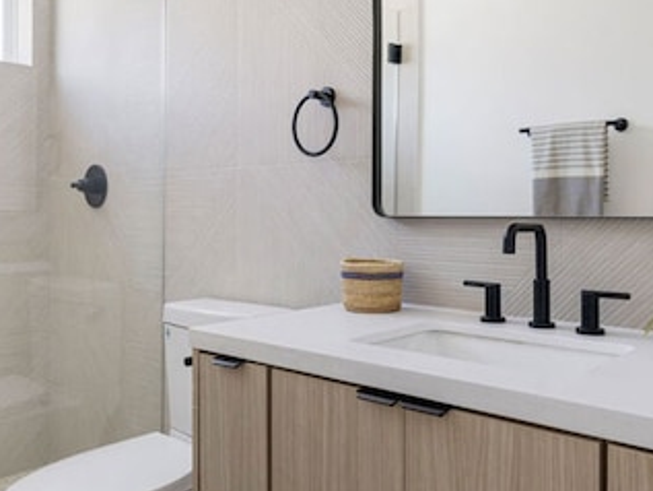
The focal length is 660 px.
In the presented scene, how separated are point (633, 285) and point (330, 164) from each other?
0.84m

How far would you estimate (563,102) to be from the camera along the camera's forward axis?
4.51ft

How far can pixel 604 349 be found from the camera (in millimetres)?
1205

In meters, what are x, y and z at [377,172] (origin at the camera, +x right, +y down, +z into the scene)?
(0.13, -0.19, 1.69)

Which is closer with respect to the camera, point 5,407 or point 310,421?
point 310,421

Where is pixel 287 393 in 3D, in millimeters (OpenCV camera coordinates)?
(-69, 260, 1179)

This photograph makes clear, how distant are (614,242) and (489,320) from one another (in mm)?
298

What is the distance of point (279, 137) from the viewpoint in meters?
1.94

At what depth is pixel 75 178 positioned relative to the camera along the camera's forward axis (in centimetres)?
234

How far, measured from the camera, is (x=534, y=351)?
1.28 meters

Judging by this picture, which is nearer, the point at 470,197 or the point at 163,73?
the point at 470,197

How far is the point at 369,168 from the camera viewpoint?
5.64ft

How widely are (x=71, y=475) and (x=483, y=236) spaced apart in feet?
3.77

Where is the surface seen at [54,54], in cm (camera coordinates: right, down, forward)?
(-96, -67, 230)

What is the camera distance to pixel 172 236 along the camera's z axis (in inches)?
91.0

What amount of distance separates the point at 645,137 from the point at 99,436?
1.99 m

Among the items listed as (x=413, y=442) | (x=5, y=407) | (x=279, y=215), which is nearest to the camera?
(x=413, y=442)

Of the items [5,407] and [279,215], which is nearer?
[279,215]

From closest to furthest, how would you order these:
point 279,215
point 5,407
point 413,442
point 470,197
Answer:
point 413,442
point 470,197
point 279,215
point 5,407

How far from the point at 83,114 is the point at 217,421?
4.78 feet

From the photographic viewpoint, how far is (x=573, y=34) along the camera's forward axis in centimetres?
136

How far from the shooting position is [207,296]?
7.18ft

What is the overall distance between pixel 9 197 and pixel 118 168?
37 centimetres
